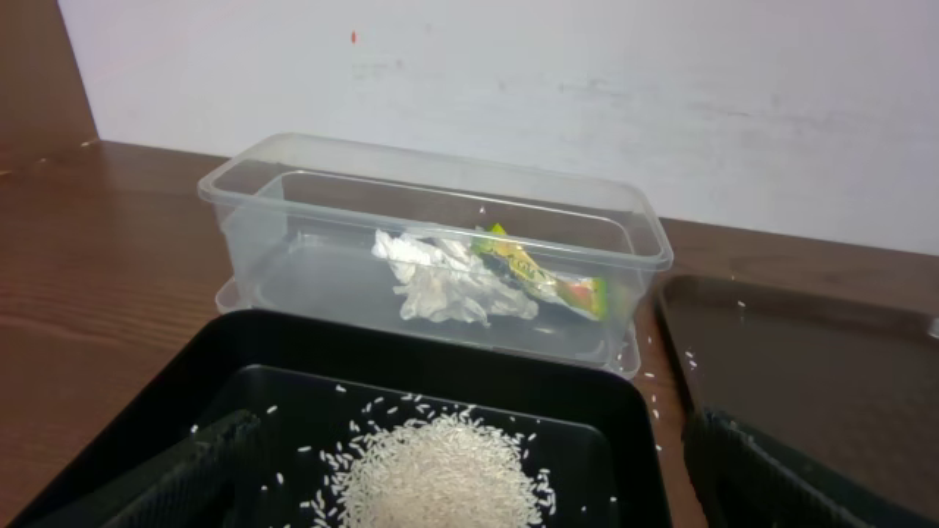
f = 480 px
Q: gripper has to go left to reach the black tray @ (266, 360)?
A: yes
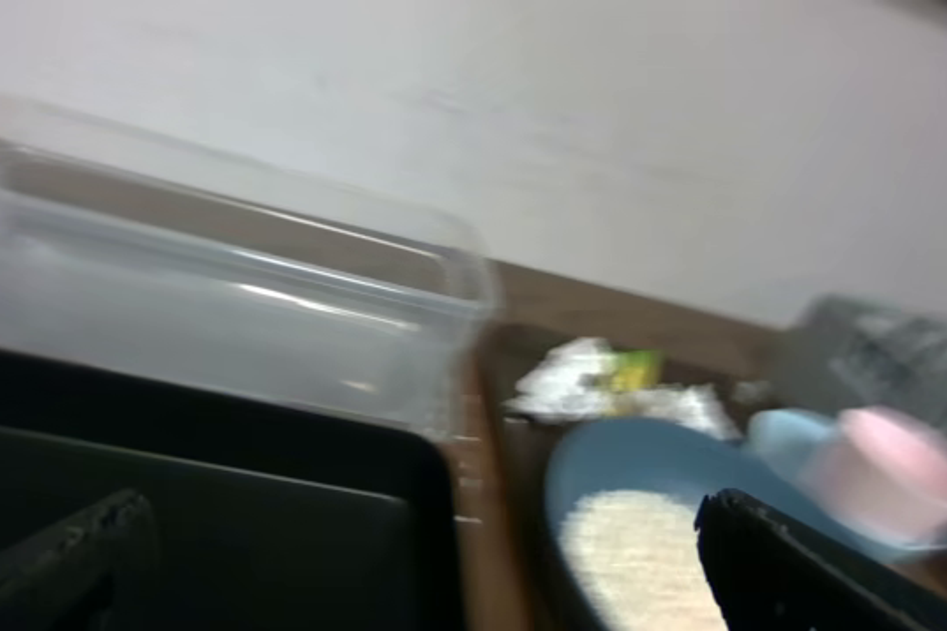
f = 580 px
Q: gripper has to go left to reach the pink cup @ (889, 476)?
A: no
